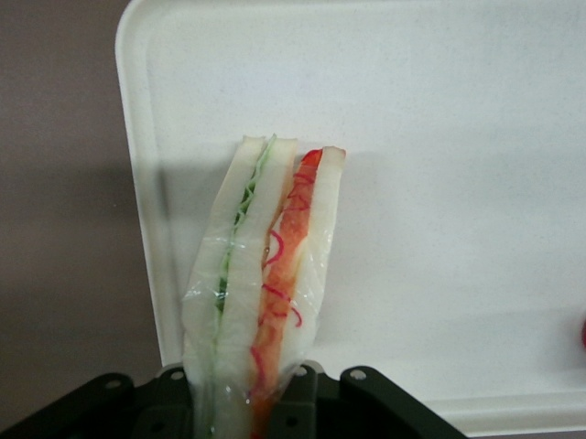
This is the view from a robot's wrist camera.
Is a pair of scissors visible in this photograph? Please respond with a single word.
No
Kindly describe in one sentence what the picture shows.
A white-bread sandwich with green and red fillings, wrapped in clear plastic, is positioned between the black fingers of a gripper over a white tray on a brownish surface.
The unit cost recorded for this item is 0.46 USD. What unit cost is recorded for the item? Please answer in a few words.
0.46 USD
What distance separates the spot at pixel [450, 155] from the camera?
19.8 centimeters
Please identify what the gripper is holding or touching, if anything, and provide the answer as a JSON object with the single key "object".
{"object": "wrapped sandwich"}
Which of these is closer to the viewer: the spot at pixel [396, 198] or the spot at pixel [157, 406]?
the spot at pixel [157, 406]
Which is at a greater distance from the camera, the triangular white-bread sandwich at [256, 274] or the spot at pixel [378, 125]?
the spot at pixel [378, 125]
